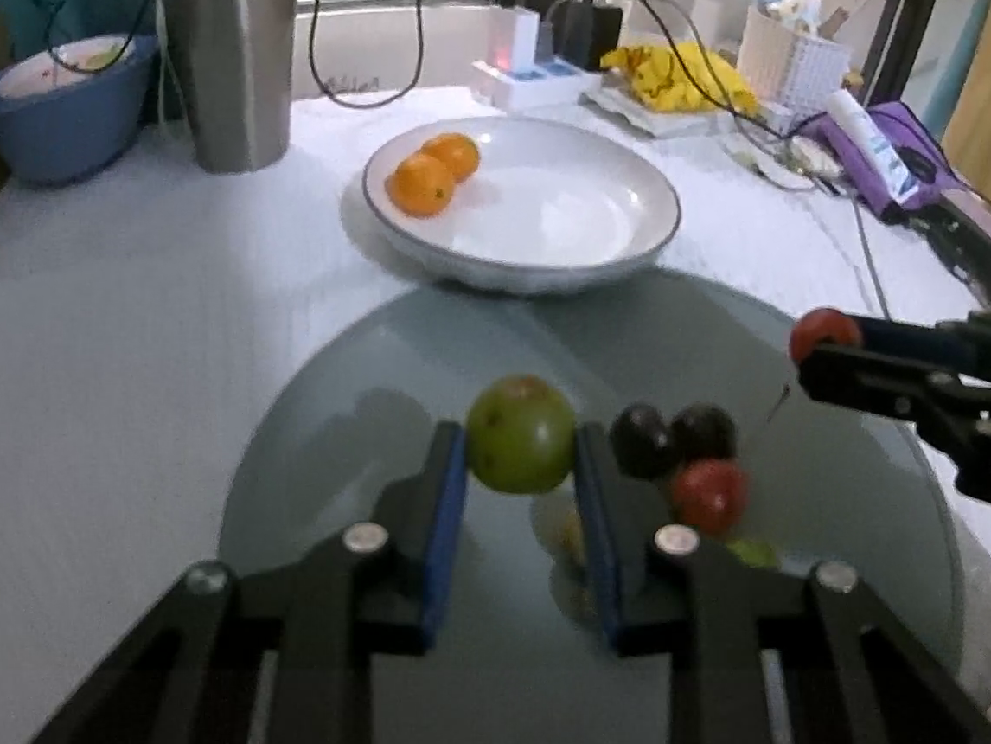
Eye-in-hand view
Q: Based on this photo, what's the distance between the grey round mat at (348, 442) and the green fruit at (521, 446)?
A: ~10 cm
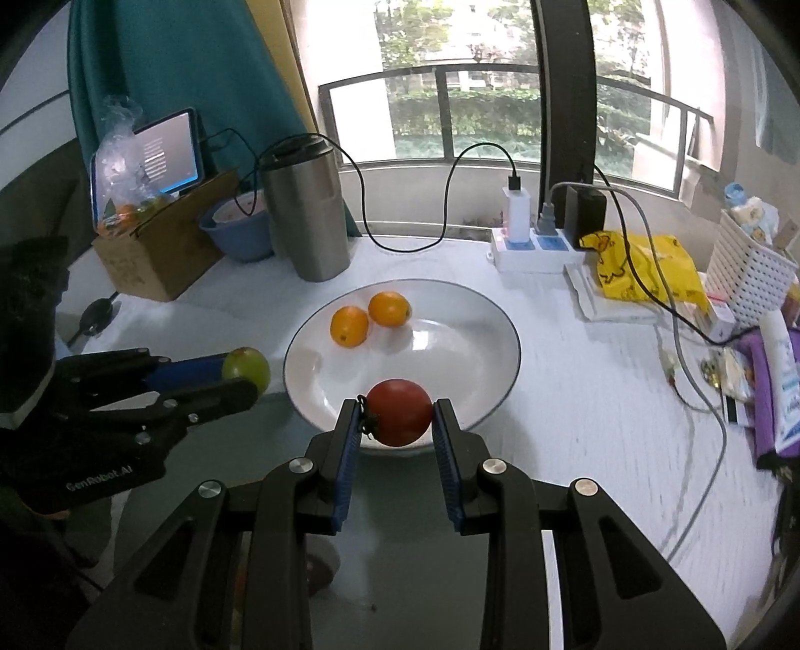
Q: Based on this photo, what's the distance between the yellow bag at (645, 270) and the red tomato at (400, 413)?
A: ~26 cm
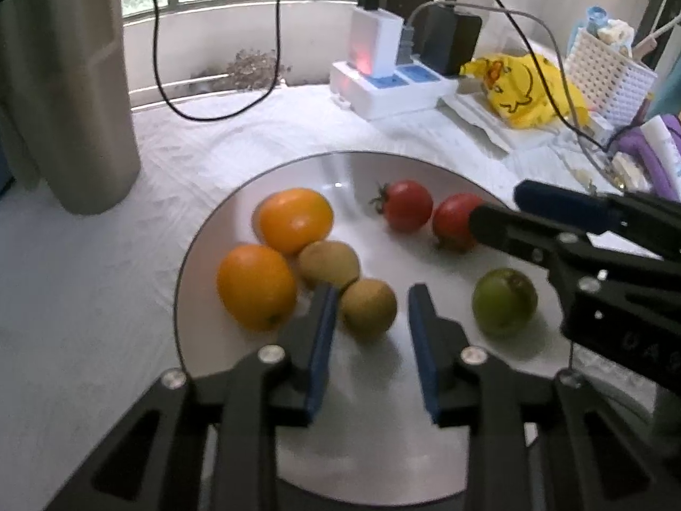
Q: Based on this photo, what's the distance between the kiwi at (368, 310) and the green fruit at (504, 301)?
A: ~6 cm
